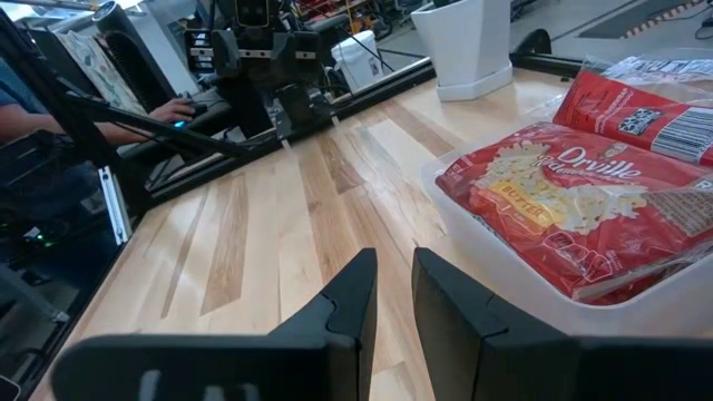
Input: camera to the surface at <218, 101> distance pls
(Unit: centimetres) Just the number.
Output: 110.4
Input: The surface at <477, 130> or the surface at <615, 121>, farther from camera?
Output: surface at <477, 130>
Input: What's the camera's distance to the surface at <322, 125>? (Unit: centimetres) Just the number.
Output: 73.5
Input: is the camera less than 12 cm away from the surface at <679, 331>
Output: no
Input: i need the depth for the surface at <107, 150>
(Unit: centimetres) Just the number.
Output: 63.9
Input: From the viewpoint of this shot, is the surface at <119, 18> under 200 cm away?
Output: yes
